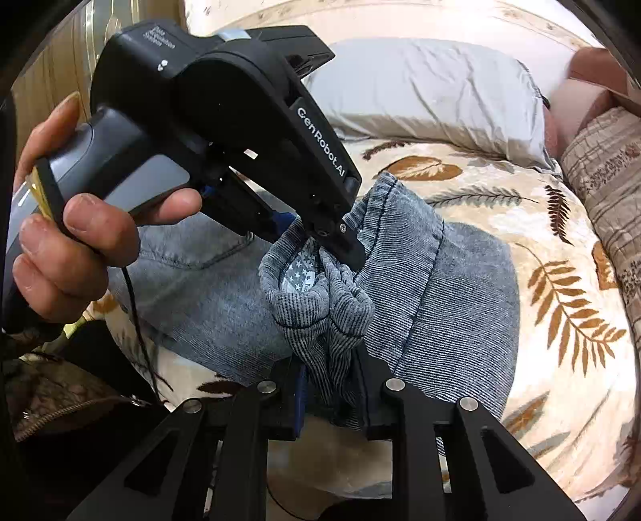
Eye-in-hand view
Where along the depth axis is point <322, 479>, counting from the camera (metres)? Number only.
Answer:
0.113
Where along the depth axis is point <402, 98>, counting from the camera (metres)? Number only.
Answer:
0.424
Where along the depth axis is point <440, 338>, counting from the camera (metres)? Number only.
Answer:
0.119
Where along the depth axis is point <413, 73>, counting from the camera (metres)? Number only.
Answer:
0.403
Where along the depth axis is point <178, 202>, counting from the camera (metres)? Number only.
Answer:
0.084
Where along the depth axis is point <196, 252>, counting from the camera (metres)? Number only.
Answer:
0.216
